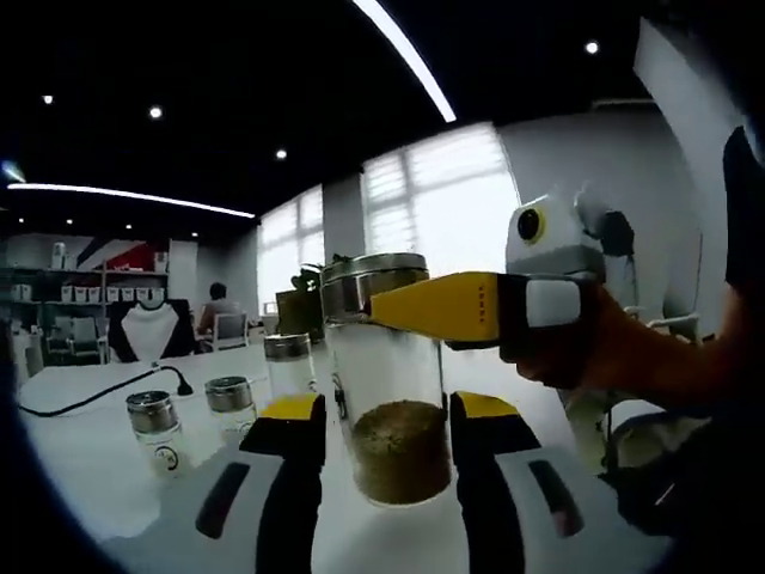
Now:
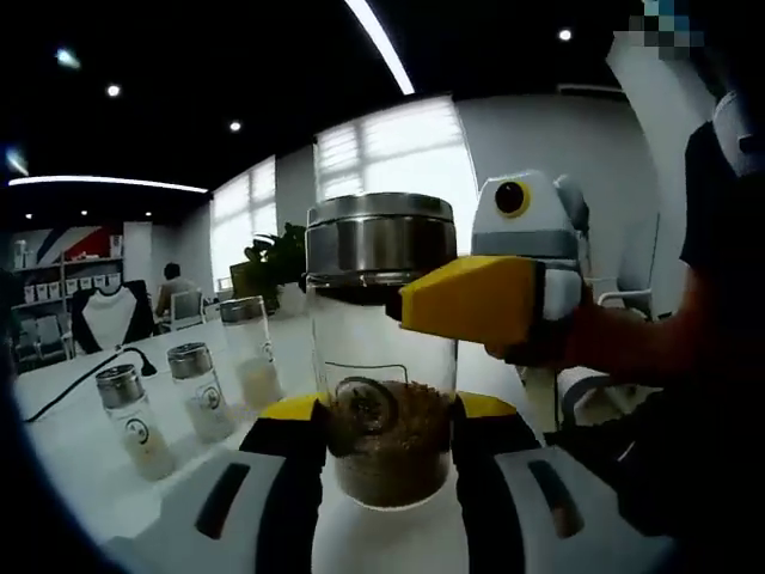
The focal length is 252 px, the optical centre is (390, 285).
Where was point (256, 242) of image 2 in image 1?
[303, 271]
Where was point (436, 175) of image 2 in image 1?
[483, 203]
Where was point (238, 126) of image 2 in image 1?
[284, 153]
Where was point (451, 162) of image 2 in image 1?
[495, 189]
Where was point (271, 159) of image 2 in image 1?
[318, 188]
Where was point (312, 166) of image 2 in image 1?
[359, 196]
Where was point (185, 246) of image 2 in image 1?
[232, 268]
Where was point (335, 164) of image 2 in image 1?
[382, 194]
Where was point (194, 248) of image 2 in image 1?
[241, 270]
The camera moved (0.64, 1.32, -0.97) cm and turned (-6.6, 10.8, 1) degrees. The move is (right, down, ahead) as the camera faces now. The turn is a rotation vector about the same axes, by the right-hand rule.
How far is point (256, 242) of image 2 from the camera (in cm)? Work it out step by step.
Same point in image 1: (303, 271)
Lens distortion: too large to triangulate
Estimated depth ≈ 86.2 cm
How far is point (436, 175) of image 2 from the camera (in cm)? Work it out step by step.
Same point in image 1: (483, 203)
Lens distortion: too large to triangulate
Estimated depth ≈ 229.4 cm
